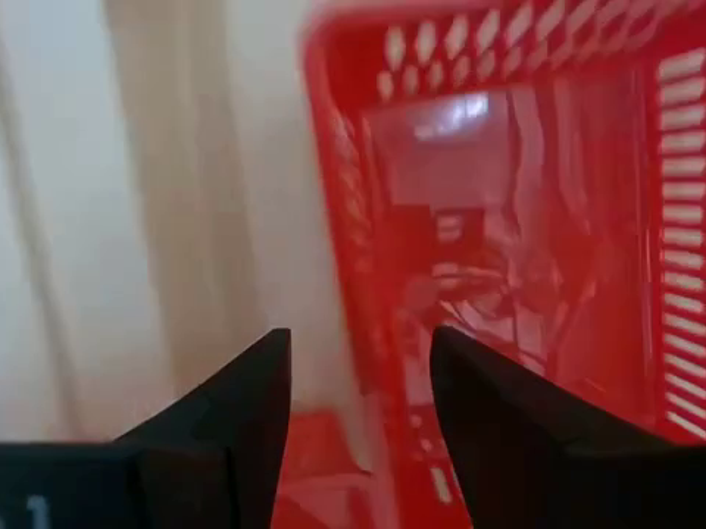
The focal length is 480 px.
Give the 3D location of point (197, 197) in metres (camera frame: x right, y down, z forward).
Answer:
(-0.058, -0.025, 0.172)

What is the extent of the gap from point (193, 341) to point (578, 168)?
156 millimetres

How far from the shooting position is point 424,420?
182 mm

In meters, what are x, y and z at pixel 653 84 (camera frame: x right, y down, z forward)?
(0.100, -0.060, 0.166)

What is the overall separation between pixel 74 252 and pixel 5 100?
0.060m

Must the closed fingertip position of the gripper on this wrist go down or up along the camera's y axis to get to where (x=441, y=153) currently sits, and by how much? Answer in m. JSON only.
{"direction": "up", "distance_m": 0.057}

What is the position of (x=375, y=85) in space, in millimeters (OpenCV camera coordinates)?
(7, -59, 158)

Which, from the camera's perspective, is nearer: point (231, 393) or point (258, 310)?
point (231, 393)

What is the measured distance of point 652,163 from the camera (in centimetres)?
17.2

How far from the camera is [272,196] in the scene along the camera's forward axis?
0.172m

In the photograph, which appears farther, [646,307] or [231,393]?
[646,307]

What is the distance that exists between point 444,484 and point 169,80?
7.22 inches

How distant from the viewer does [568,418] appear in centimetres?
6.7

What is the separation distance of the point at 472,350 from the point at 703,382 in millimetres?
140

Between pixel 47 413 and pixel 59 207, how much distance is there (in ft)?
0.295

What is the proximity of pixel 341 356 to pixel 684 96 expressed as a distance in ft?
0.483

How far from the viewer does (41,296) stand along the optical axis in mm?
179

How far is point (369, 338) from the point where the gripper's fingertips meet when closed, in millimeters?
67

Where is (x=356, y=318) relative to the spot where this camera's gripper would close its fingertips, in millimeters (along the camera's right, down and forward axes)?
(0, 1, 65)

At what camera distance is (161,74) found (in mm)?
163

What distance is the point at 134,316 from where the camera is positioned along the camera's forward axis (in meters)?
0.182

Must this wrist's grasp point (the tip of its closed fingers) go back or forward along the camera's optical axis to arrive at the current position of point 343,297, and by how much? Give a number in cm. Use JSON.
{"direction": "forward", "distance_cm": 7.2}

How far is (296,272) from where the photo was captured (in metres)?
0.178

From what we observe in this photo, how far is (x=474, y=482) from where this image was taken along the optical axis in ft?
0.281
